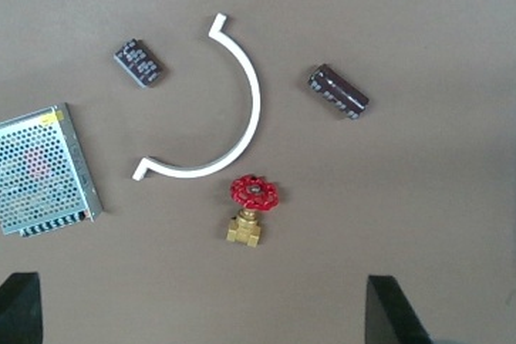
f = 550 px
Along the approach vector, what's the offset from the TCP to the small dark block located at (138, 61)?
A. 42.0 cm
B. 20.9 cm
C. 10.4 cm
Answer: A.
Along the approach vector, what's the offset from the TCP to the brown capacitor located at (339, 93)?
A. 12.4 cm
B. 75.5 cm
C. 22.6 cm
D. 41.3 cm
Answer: D.
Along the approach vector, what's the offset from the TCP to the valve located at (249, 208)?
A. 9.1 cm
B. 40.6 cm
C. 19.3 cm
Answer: B.
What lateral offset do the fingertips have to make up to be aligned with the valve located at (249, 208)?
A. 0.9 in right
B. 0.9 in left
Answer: A.
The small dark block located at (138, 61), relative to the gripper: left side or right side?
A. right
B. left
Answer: B.
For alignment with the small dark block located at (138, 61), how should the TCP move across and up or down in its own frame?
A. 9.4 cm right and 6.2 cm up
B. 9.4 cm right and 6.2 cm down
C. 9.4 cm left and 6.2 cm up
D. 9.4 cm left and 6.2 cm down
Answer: C.
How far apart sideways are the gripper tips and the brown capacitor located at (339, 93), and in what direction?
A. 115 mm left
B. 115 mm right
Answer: B.
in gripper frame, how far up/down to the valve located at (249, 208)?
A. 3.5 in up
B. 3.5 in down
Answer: B.
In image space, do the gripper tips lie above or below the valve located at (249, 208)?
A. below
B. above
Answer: A.
